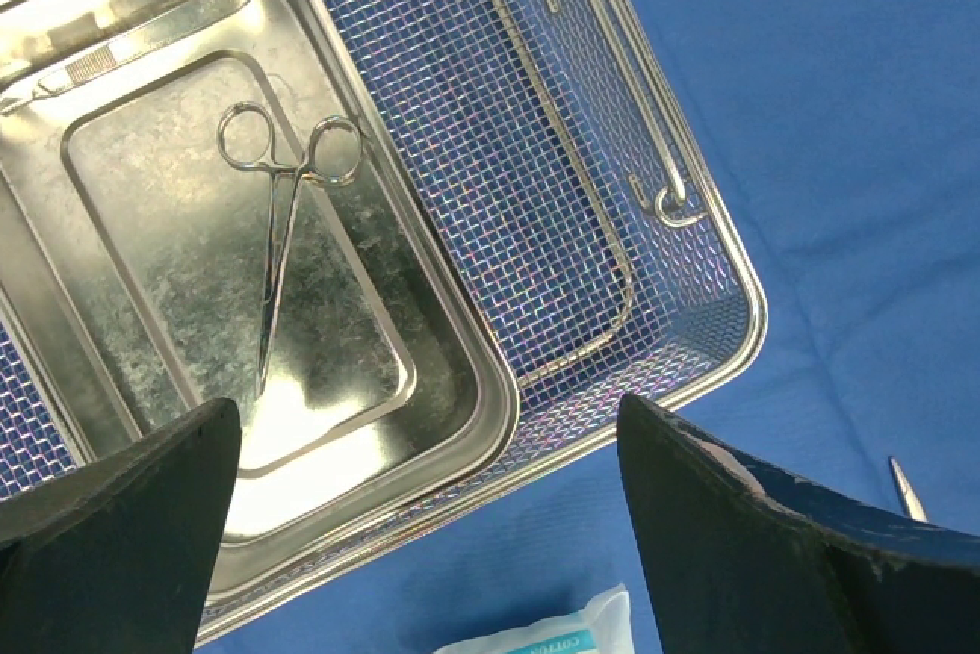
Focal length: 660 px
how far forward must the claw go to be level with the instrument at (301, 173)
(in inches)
6.1
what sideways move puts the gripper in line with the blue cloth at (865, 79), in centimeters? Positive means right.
21.1
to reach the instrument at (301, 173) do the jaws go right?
No
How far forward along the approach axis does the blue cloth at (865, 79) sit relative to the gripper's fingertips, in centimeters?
20.8
